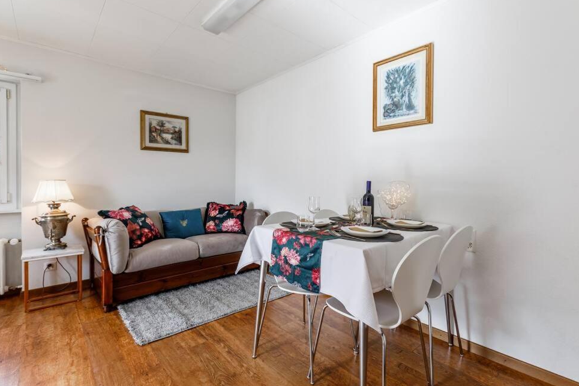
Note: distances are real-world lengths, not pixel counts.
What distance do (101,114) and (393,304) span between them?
3650mm

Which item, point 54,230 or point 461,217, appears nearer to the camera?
point 461,217

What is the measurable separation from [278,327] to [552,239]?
195cm

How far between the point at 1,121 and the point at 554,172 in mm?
4688

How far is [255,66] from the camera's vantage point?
349 cm

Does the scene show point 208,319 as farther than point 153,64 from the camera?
No

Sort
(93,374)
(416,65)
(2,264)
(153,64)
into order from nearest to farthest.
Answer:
(93,374) < (416,65) < (2,264) < (153,64)

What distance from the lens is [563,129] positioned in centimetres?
165

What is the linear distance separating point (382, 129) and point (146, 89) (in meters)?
2.97

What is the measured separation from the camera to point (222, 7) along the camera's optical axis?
2293 millimetres

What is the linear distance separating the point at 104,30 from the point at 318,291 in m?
2.95

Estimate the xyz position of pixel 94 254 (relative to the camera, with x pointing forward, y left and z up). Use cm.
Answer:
(305, 201, -64)

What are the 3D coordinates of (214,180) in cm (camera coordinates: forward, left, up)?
(439, 112, 18)

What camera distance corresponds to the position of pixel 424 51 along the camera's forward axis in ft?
7.42

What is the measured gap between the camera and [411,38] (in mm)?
2350

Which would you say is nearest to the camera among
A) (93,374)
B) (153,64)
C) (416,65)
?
(93,374)

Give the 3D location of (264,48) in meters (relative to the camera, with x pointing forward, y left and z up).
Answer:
(3.03, 0.26, 1.48)

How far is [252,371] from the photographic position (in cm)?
180

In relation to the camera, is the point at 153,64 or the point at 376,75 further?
the point at 153,64

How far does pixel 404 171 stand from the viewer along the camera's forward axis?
2417 millimetres

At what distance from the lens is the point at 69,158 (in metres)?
3.25

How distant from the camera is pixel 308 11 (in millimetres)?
2350

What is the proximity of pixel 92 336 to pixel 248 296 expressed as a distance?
1296mm
